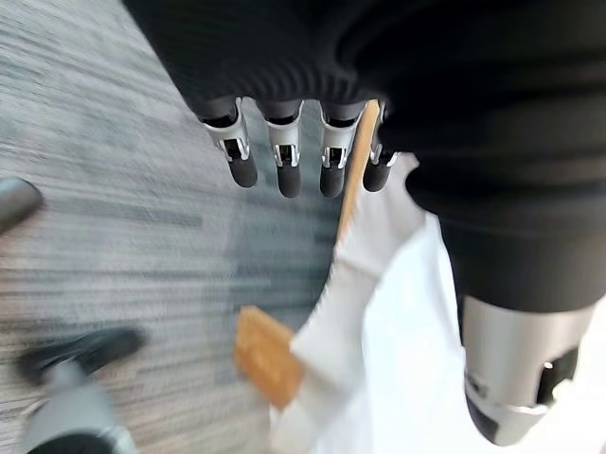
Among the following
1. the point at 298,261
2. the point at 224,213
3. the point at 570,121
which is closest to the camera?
the point at 570,121

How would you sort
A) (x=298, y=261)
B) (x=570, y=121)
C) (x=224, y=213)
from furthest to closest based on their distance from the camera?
(x=298, y=261) > (x=224, y=213) > (x=570, y=121)

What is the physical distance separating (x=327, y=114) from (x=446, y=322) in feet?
1.014

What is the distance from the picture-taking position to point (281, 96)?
0.079 metres

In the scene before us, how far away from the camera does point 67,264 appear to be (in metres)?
0.484

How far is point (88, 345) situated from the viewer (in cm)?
50.7

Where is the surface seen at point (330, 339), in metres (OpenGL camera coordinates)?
(0.031, -0.139, -0.432)

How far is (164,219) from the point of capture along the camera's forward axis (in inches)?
21.69

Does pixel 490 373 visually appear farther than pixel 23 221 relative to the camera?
No

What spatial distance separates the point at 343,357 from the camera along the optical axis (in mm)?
407

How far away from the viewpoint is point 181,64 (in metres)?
0.073

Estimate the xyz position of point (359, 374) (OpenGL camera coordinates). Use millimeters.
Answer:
(64, -170, -386)

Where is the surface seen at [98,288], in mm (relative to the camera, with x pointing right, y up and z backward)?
(-366, -79, -514)

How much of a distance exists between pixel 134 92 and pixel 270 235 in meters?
0.360

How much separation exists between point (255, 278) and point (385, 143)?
0.638m

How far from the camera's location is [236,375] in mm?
706

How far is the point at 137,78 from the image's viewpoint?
1.590 feet

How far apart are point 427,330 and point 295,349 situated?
0.622ft

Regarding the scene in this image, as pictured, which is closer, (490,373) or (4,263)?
(490,373)

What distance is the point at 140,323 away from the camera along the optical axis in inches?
22.16

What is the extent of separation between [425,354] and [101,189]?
548 mm

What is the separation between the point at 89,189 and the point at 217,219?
0.696 ft
